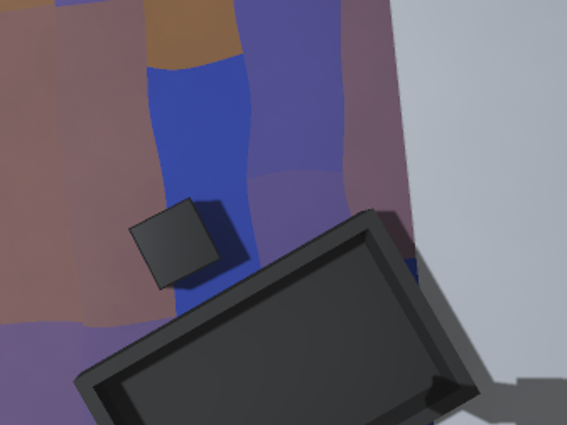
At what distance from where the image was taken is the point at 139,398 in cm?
44.2

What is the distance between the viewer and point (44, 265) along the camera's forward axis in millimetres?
443

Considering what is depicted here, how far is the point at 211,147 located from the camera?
1.501 ft

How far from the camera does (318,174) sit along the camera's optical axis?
46.4cm

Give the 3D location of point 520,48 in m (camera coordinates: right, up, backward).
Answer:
(0.135, 0.094, -0.481)

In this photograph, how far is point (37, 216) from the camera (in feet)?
1.457

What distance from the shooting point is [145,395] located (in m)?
0.443

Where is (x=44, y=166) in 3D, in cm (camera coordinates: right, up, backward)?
(-13.6, 2.7, -44.6)

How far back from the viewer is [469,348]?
469mm

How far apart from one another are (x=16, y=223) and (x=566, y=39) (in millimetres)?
333

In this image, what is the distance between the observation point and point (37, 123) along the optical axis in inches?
17.60
